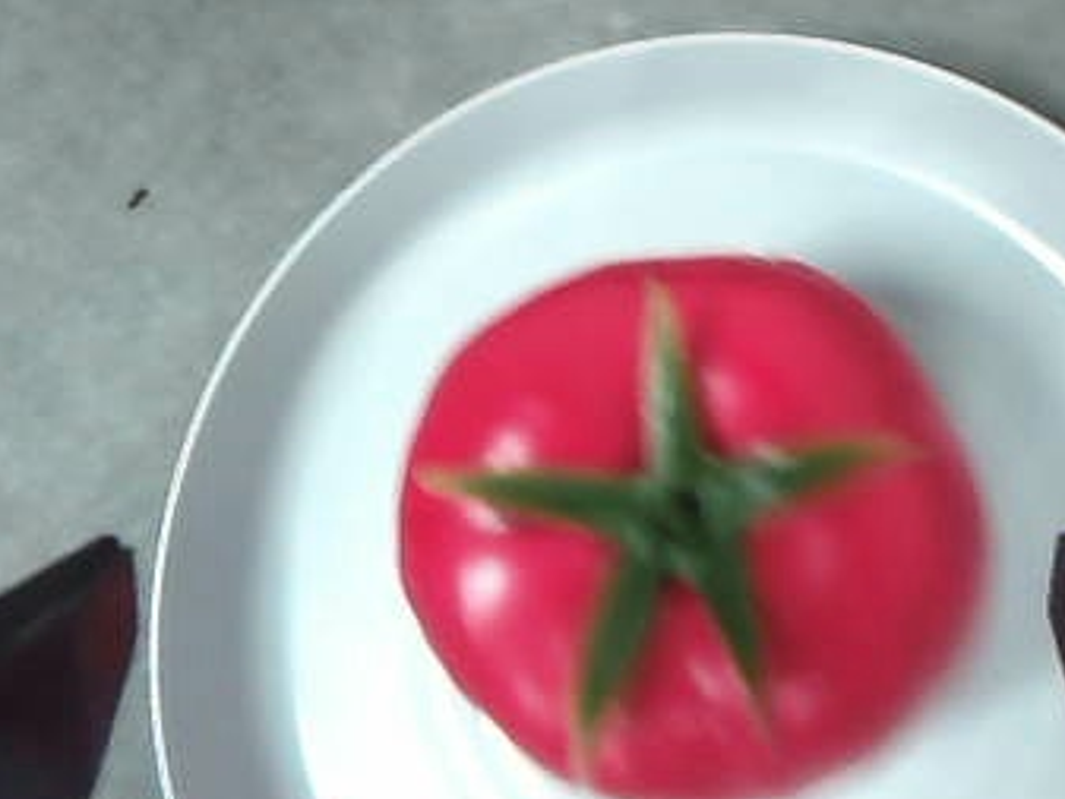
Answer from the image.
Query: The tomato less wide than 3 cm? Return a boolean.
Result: False
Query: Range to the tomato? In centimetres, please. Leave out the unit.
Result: 17.0
